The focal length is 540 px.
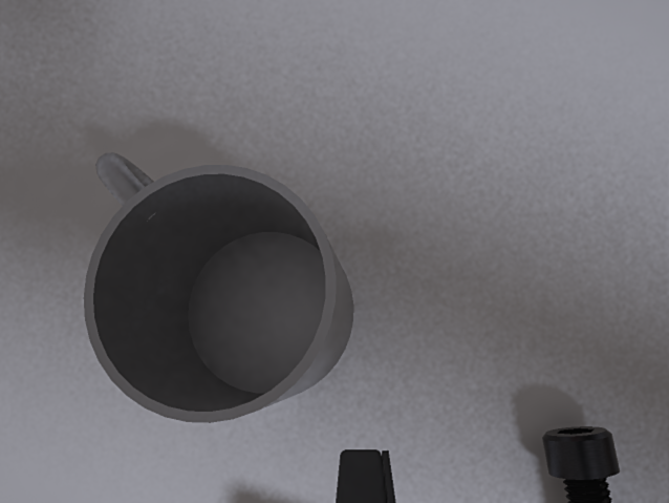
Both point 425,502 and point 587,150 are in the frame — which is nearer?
point 425,502

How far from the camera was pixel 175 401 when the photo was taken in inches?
6.34

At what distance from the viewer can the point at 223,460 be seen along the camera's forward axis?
227mm

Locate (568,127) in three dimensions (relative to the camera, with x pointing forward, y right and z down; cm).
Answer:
(24.0, 10.5, -5.6)

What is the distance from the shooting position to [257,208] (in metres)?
0.20

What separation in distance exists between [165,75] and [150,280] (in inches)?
4.74

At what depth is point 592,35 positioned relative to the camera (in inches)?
9.74

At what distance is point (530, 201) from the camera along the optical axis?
9.27 inches

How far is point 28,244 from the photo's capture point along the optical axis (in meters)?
0.26

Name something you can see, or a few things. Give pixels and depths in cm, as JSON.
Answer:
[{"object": "mug", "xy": [213, 292], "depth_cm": 23.7}]

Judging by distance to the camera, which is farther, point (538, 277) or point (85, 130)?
point (85, 130)

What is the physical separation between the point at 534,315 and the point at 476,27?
0.14 m

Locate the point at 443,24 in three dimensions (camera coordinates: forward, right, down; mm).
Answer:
(256, 52, -108)

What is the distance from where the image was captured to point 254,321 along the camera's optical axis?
23.3 cm

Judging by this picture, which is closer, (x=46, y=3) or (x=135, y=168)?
(x=135, y=168)

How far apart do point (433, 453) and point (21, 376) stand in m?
0.19

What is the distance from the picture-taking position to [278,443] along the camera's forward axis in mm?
226

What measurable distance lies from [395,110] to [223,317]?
0.12m
